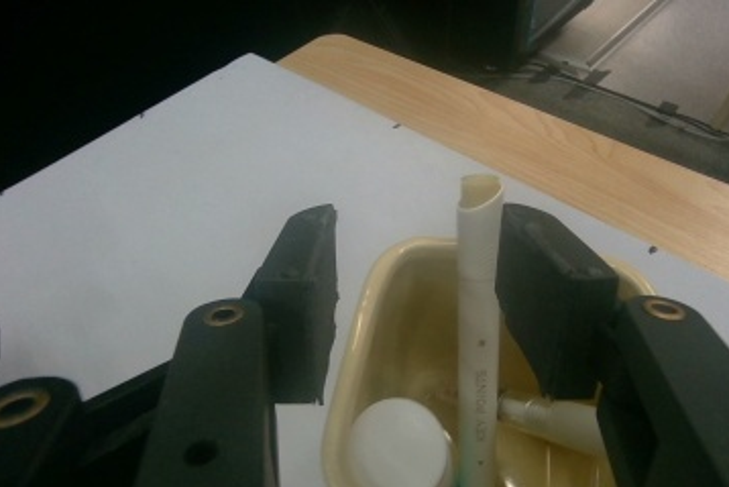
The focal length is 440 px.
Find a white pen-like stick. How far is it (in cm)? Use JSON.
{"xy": [477, 229], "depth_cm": 10.3}
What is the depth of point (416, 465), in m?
0.10
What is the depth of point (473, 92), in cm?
40.0
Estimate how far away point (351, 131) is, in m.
0.35
